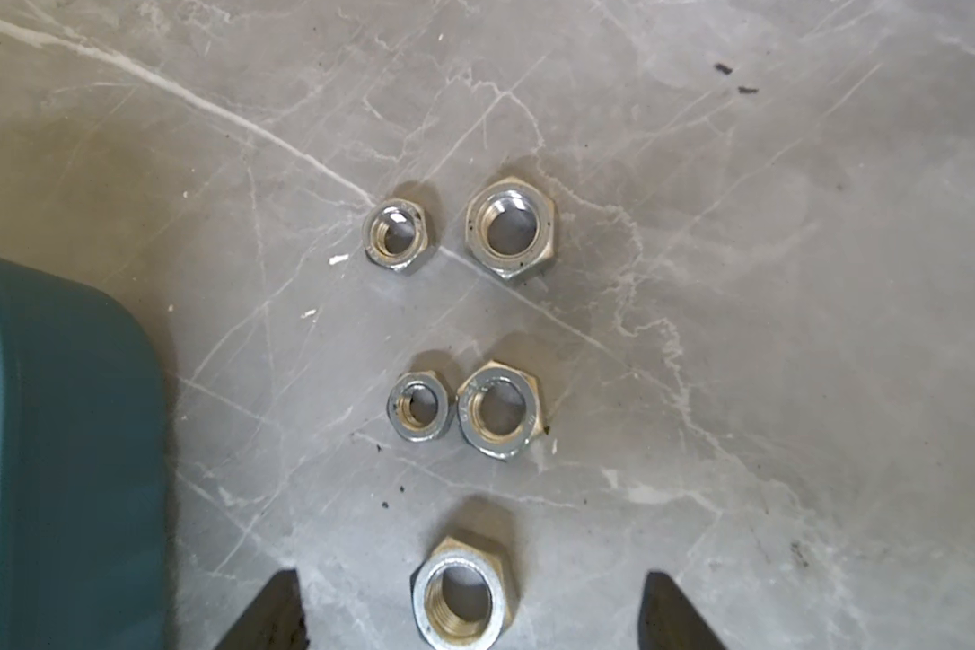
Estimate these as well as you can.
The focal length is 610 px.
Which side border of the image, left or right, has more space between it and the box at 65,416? right
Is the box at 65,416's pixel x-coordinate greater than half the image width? no
